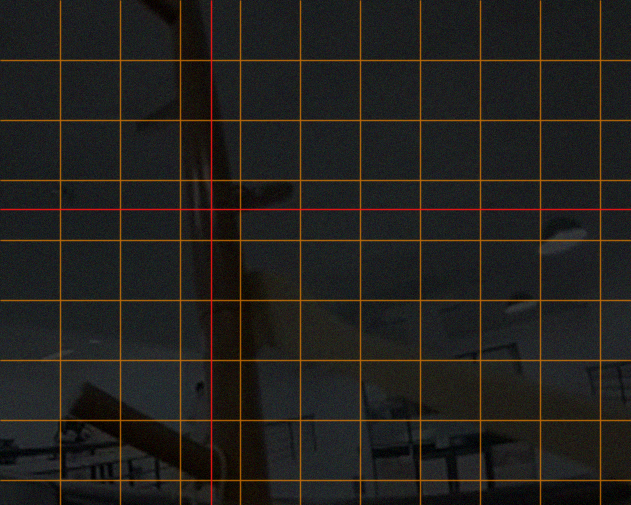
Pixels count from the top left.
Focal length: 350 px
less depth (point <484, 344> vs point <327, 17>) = point <327, 17>
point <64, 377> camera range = 3.80 metres
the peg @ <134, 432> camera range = 0.13 metres
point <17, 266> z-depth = 2.42 metres
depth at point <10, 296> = 2.30 metres
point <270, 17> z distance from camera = 2.39 metres
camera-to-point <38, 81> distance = 1.97 metres
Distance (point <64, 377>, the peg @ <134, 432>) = 5.19 metres
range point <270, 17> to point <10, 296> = 3.09 metres
